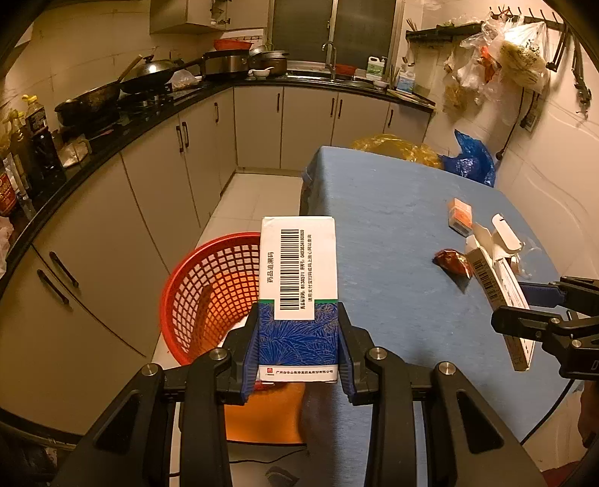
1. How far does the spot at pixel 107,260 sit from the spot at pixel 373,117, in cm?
Close to 170.1 cm.
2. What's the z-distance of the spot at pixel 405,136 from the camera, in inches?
Somewhere near 58.5 in.
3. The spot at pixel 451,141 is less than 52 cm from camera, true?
Nope
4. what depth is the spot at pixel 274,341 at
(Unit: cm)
Maybe 9.1 cm.
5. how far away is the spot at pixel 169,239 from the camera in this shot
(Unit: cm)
I'd estimate 91.4 cm.
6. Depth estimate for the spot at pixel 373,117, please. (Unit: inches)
The spot at pixel 373,117 sits about 55.9 in away.
